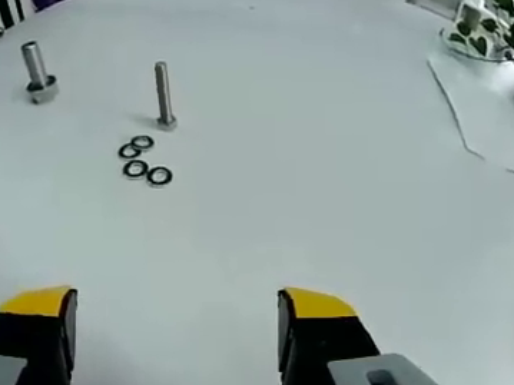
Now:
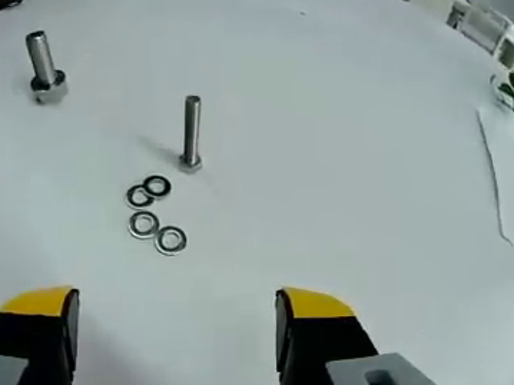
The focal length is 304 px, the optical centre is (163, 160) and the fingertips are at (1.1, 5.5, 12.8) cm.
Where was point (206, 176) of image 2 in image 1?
[184, 133]
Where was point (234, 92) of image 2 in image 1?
[204, 80]
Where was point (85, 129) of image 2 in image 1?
[77, 114]
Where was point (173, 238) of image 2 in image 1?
[161, 175]
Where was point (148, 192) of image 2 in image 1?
[136, 147]
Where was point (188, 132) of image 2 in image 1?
[160, 95]
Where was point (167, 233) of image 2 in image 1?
[155, 172]
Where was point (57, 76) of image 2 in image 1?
[49, 80]
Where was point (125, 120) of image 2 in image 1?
[110, 103]
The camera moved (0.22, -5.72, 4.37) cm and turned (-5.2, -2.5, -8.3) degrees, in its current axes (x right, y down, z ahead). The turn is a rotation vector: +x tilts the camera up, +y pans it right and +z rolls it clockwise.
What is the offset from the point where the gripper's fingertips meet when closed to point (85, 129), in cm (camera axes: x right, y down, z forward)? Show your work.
Same point in image 1: (77, 114)
Lens distortion: small
Without the rotation = (77, 114) rotated by (5.2, 2.5, 8.3) degrees = (99, 75)
Shift in y = 75 - 129 = -54 px
Pixels from centre = 75 - 160 = -85 px
Depth = (focal length · move down - pixels from centre · move ahead) / shift = (304 · (-5.72) - (-85) · 4.37) / (-54) = (-1738.88 - (-371.45)) / (-54) = -1367.43 / (-54) = 25.3 cm
Right of the camera ≈ -6.7 cm
Down from the camera ≈ -2.7 cm
From the fingertips = (right, down, depth) - fingertips = (-6.7, -2.7, 25.3) - (1.1, 5.5, 12.8) = (-7.8, -8.2, 12.5) cm
Is that point where the fingertips would close? no
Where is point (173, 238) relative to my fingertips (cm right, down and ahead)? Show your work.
Same point in image 1: (161, 175)
Lens distortion: small
Without the rotation = (161, 175) rotated by (5.2, 2.5, 8.3) degrees = (174, 148)
Shift in y = 148 - 238 = -90 px
Pixels from centre = 148 - 160 = -12 px
Depth = (focal length · move down - pixels from centre · move ahead) / shift = (304 · (-5.72) - (-12) · 4.37) / (-90) = (-1738.88 - (-52.44)) / (-90) = -1686.44 / (-90) = 18.7 cm
Right of the camera = (x - centre x) · depth / focal length = (173 - 163) · 18.7 / 304 = 0.6 cm
Down from the camera = (y - centre y) · depth / focal length = (238 - 160) · 18.7 / 304 = 4.8 cm
From the fingertips = (right, down, depth) - fingertips = (0.6, 4.8, 18.7) - (1.1, 5.5, 12.8) = (-0.5, -0.7, 5.9) cm
Is that point where the fingertips would close? no
